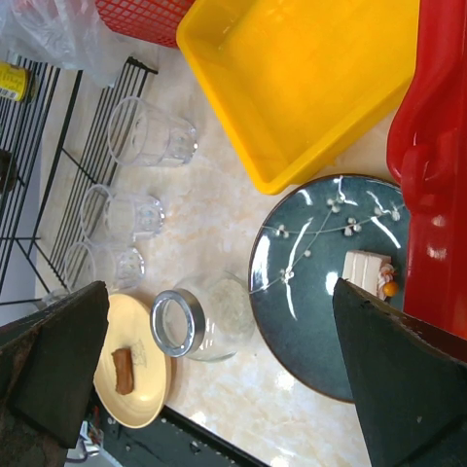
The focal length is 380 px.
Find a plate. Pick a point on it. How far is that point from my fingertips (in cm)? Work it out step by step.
Where the fingertips would meet: at (221, 288), depth: about 14.9 cm
Plate: at (305, 237), depth: about 39.6 cm
Ahead = object depth - fingertip depth = 39.6 - 14.9 = 24.7 cm
Right of the fingertips: about 8.1 cm
Down from the fingertips: about -1.9 cm
Distance = sqrt(ahead^2 + right^2 + down^2) = sqrt(24.7^2 + 8.1^2 + (-1.9)^2) = 26.1 cm
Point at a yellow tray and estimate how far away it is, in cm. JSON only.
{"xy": [300, 75], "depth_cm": 41.1}
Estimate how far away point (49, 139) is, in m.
0.774
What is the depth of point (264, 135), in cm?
42.2
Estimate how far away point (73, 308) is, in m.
0.113
